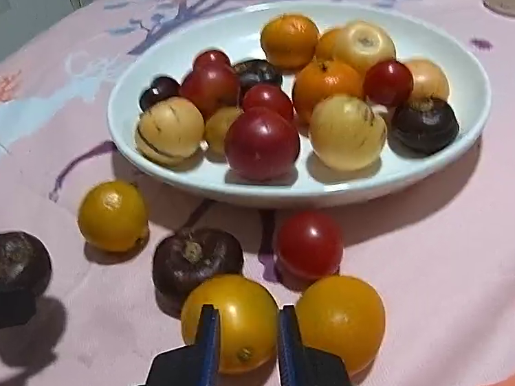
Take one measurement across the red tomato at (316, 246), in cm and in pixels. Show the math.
Actual size ≈ 2.9 cm
Endpoints: (276, 246), (342, 246)
Size in pixels = 342 - 276 = 66 px
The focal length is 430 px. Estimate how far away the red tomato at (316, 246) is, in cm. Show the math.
Depth = focal length * actual size / size in pixels = 430 * 2.9 / 66 = 18.9 cm
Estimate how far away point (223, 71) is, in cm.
25.4
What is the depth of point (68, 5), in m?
1.406
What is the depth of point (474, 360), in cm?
14.2
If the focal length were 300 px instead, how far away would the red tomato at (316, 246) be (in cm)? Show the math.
Depth = focal length * actual size / size in pixels = 300 * 2.9 / 66 = 13.2 cm
